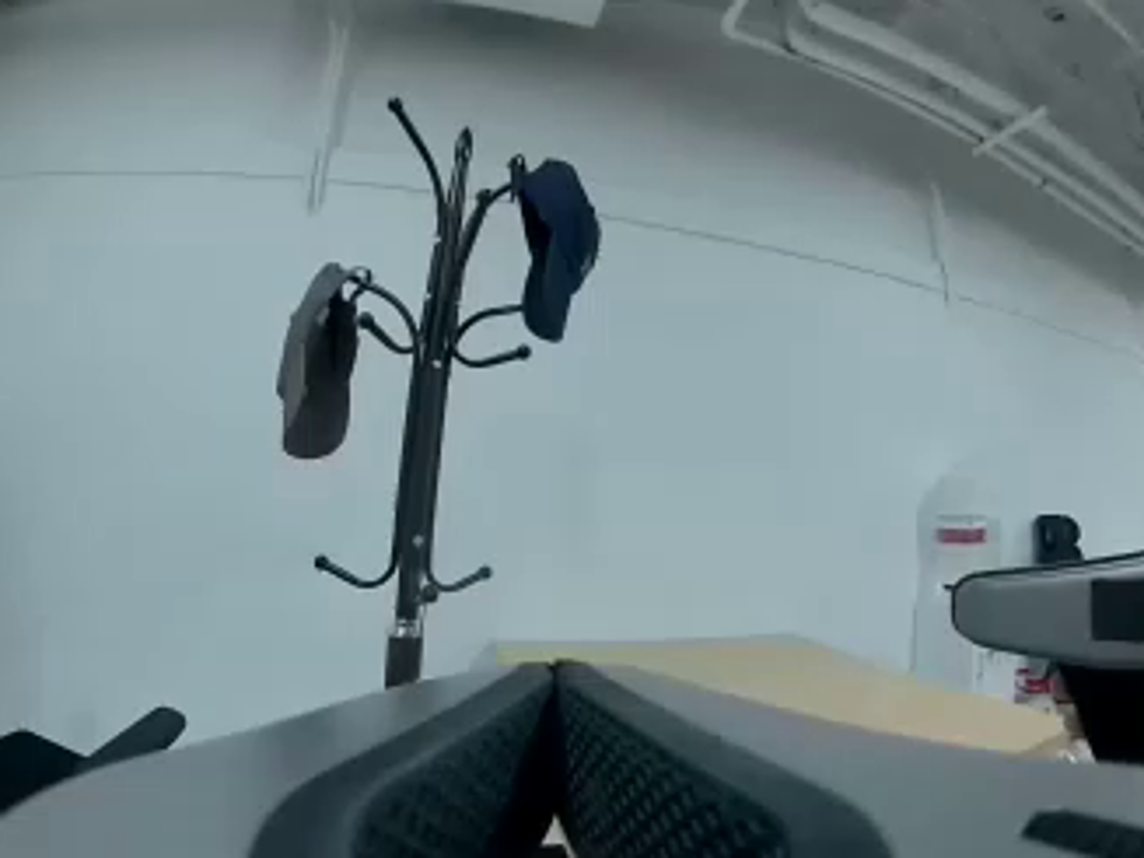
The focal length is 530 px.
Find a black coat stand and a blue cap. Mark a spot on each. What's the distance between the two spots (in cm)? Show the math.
Black coat stand: pixel (428, 393), depth ≈ 75.5 cm
Blue cap: pixel (558, 243), depth ≈ 75.0 cm
Gap in the image plane ≈ 28.9 cm
Depth gap = 75.5 - 75.0 = 0.5 cm
Straight-line distance = √(gap in the image plane² + depth gap²) = √(28.9² + 0.5²) = 28.9 cm
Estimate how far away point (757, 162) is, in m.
2.06
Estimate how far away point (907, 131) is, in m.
2.32
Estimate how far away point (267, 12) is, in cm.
172.6
